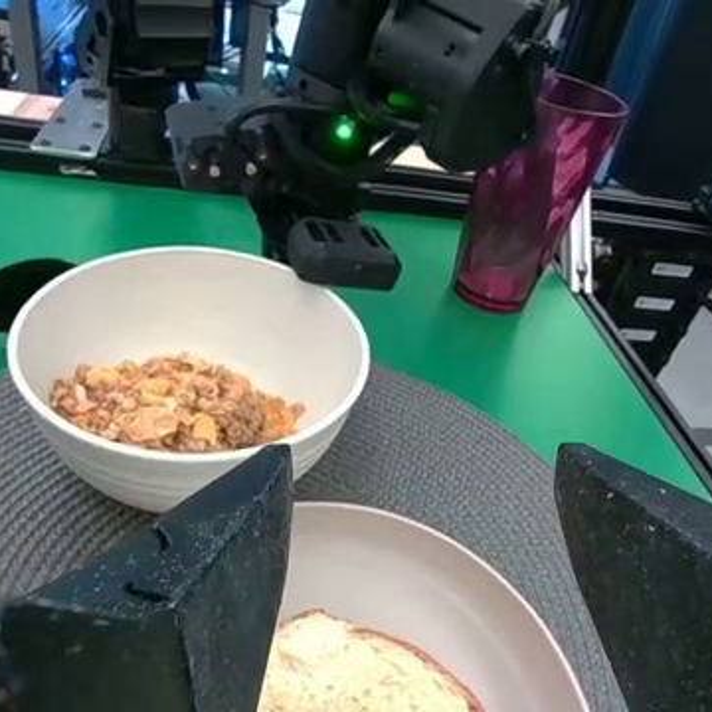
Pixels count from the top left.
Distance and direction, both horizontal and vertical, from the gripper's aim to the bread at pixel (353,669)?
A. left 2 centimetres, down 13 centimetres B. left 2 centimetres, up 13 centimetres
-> A
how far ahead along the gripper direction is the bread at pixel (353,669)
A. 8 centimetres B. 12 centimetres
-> A
